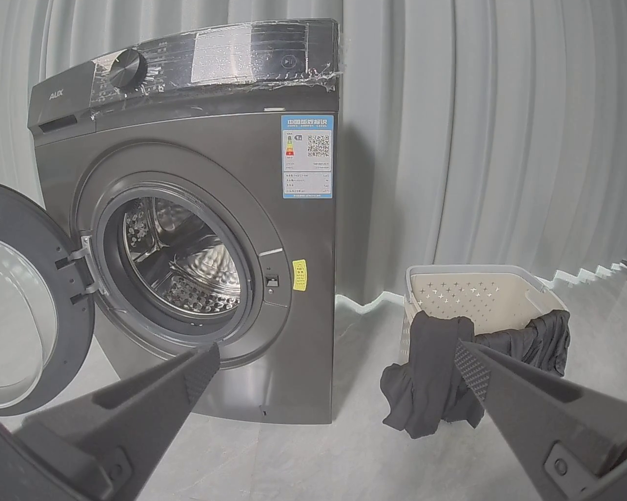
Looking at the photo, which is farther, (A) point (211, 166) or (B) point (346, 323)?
(B) point (346, 323)

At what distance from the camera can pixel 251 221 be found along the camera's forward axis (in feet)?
1.209

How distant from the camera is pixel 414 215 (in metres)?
0.929

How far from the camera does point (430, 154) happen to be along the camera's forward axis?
80.6cm

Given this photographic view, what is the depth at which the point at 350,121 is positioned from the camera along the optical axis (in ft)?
2.608

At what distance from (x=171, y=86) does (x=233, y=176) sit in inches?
6.02

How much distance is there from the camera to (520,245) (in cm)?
97.1

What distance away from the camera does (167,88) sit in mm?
270

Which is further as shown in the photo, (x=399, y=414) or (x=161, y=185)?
(x=399, y=414)

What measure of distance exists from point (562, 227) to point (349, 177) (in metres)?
1.130

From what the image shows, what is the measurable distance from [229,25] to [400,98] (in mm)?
713

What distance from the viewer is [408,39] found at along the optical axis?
26.40 inches

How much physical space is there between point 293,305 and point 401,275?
75.4 cm

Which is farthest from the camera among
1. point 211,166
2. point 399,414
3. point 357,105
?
point 357,105

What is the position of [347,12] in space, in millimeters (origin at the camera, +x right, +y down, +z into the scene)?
(105, -812, 635)

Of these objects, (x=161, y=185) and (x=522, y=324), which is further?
(x=522, y=324)

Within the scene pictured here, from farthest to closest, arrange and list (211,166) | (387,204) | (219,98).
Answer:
(387,204) > (211,166) > (219,98)

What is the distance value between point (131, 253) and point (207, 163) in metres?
0.505

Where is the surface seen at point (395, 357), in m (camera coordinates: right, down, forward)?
(0.272, 0.369, 0.806)

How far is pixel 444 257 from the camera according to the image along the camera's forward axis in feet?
3.304

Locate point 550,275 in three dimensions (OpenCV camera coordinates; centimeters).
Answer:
(126.4, 17.2, 103.1)

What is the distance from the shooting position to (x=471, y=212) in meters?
0.879

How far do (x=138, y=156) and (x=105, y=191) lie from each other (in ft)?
0.342
